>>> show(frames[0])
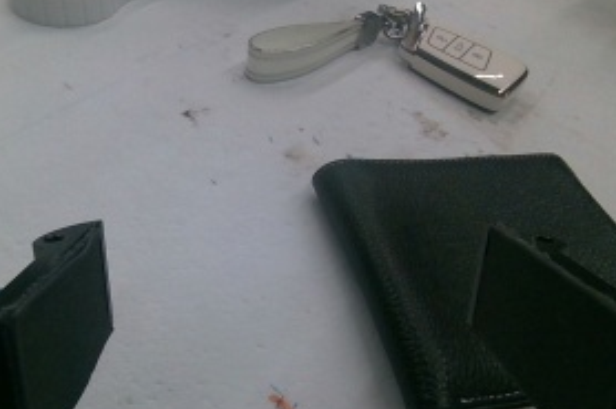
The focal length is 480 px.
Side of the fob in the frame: right.
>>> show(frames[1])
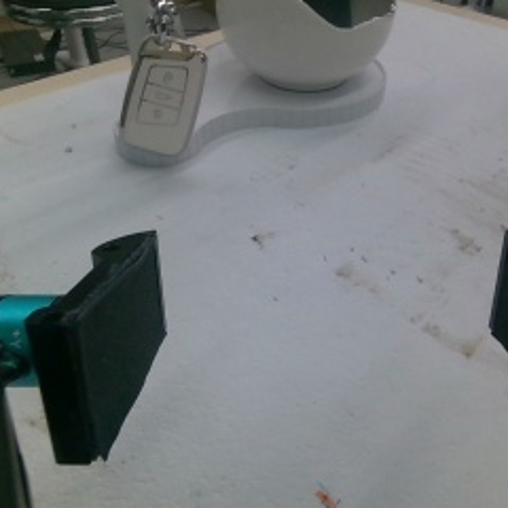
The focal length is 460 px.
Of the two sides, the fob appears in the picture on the left.
